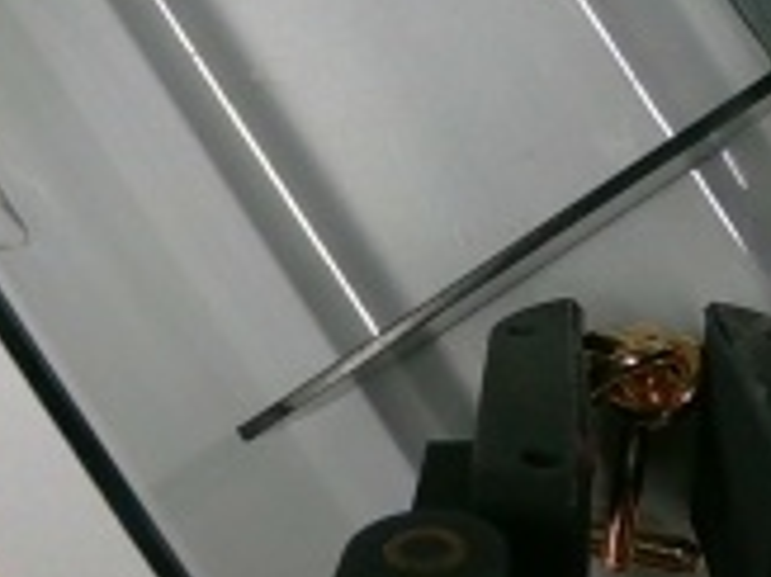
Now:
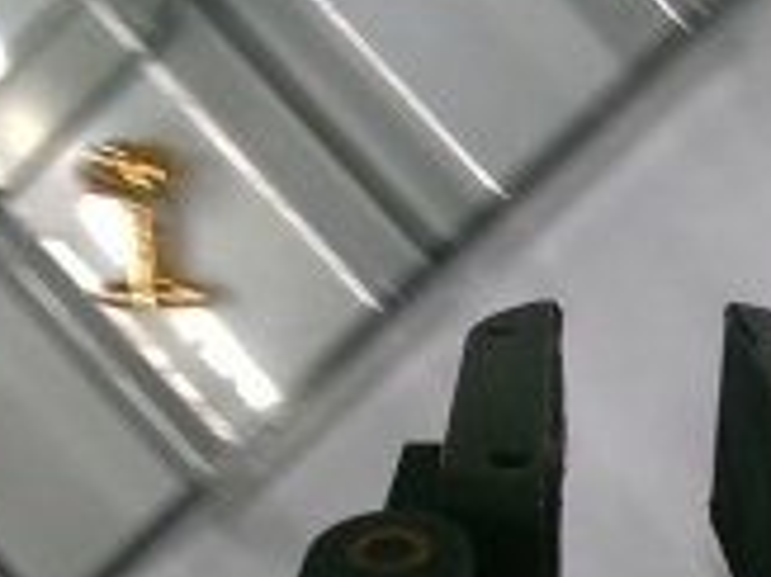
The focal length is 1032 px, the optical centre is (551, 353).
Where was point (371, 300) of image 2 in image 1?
out of view
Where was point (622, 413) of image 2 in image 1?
out of view
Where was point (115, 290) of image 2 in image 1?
hidden
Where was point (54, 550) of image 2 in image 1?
out of view
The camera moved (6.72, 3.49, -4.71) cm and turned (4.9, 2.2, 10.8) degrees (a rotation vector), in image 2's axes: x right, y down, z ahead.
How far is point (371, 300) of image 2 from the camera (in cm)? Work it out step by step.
Same point in image 1: out of view, so can't triangulate
Depth: about 15.9 cm
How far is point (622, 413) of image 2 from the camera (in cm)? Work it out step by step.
Same point in image 1: out of view, so can't triangulate
Depth: about 15.9 cm
